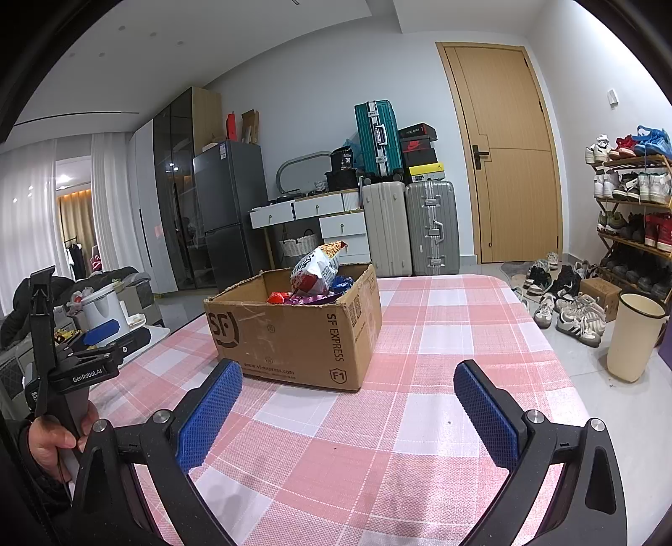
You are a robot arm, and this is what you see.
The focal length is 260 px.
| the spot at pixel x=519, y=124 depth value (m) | 2.02 |
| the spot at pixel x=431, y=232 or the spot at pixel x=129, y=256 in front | spot at pixel x=431, y=232 |
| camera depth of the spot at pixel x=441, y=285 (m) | 0.60 |
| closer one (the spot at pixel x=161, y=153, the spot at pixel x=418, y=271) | spot at pixel x=418, y=271 |
